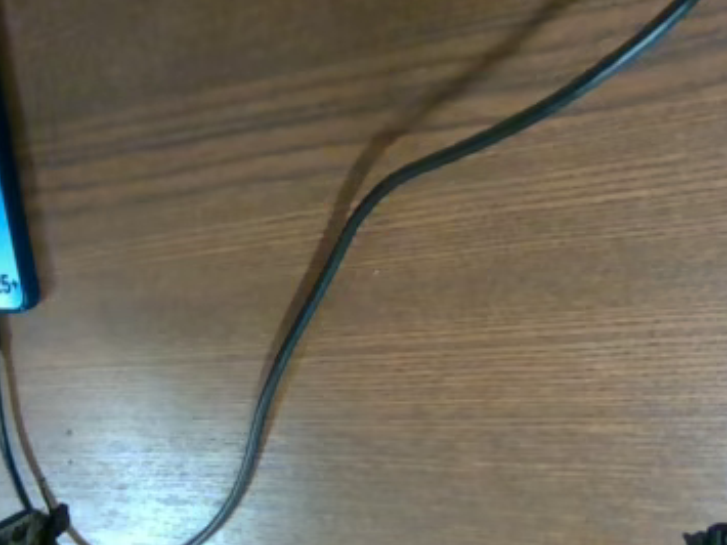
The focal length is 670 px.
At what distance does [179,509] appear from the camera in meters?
0.304

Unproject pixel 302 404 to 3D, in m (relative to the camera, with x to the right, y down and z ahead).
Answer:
(-0.024, 0.053, 0.266)

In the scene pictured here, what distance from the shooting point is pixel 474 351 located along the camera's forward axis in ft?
0.763

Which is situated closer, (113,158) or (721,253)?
(721,253)

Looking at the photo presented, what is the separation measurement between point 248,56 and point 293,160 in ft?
0.134

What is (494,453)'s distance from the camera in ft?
0.777

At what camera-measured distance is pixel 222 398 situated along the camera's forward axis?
11.10 inches

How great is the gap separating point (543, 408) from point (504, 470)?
0.094ft

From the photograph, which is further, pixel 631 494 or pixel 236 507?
pixel 236 507

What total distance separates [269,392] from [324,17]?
14.3 cm

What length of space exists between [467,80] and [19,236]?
212 millimetres

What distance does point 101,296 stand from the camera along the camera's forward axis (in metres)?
0.298

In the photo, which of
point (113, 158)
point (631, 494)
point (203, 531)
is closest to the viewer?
point (631, 494)

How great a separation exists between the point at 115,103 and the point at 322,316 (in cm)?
12.1

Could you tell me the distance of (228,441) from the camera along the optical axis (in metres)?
0.285

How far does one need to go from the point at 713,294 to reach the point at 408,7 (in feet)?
0.434

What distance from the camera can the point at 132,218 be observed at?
283 millimetres

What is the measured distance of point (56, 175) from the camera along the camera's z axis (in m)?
0.295

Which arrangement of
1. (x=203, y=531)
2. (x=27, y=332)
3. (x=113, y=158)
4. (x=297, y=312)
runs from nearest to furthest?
(x=297, y=312) < (x=113, y=158) < (x=203, y=531) < (x=27, y=332)

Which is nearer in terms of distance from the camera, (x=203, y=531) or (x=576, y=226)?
(x=576, y=226)

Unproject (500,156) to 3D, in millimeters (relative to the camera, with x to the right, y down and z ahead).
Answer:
(45, -37, 217)

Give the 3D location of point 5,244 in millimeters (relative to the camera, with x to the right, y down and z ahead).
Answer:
(-161, -12, 303)

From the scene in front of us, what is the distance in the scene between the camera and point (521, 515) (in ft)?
0.777
